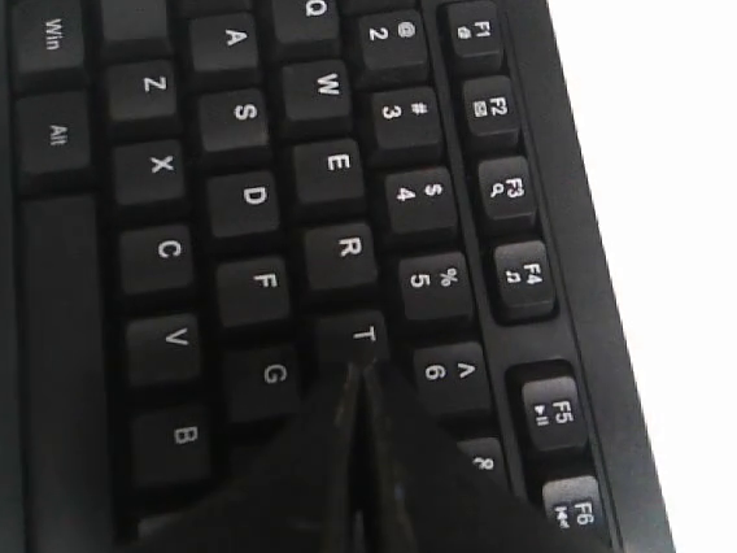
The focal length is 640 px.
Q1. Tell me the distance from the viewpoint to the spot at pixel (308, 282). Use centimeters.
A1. 13.4

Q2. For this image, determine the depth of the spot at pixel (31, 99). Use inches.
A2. 5.5

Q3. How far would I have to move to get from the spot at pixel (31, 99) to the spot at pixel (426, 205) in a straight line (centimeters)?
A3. 9.0

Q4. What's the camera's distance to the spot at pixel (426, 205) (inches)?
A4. 5.4

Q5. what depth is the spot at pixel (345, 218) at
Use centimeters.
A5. 14.0

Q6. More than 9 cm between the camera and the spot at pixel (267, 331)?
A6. Yes.

